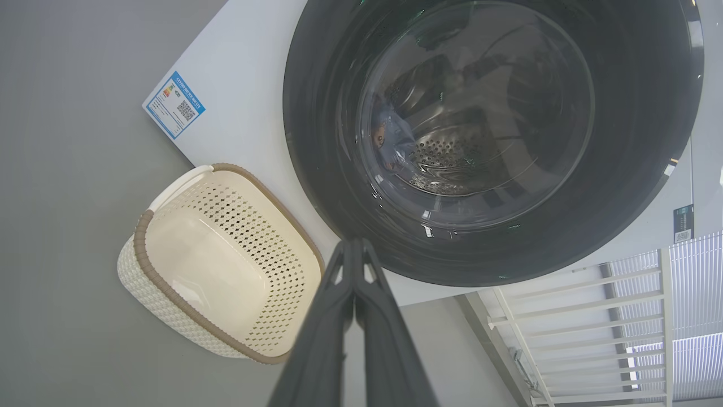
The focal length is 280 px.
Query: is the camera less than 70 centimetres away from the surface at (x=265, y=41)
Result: Yes.
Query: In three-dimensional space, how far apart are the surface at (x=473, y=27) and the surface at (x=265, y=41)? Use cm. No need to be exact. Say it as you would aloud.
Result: Twenty-five centimetres.
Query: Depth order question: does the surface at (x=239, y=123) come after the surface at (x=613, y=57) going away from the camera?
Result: Yes.
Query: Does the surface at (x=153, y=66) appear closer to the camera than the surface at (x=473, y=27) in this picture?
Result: No.
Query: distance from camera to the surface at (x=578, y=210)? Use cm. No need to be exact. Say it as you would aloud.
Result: Thirty-four centimetres.
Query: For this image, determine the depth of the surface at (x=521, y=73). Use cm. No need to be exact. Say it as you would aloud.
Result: Thirty-three centimetres.
